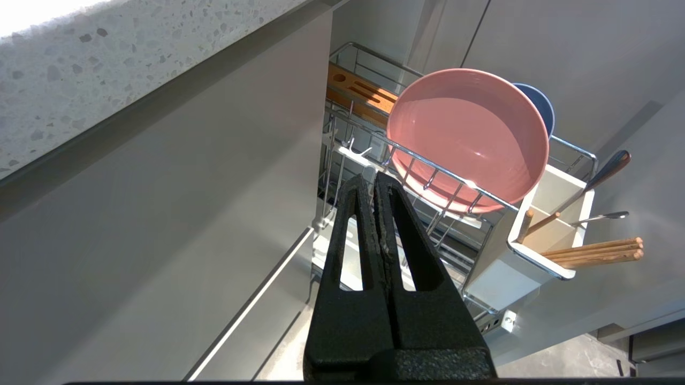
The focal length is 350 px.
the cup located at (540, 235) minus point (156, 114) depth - 25.2 centimetres
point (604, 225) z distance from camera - 43.0 centimetres
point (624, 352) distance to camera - 94.0 centimetres
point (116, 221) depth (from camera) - 19.5 centimetres
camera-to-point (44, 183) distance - 14.9 centimetres
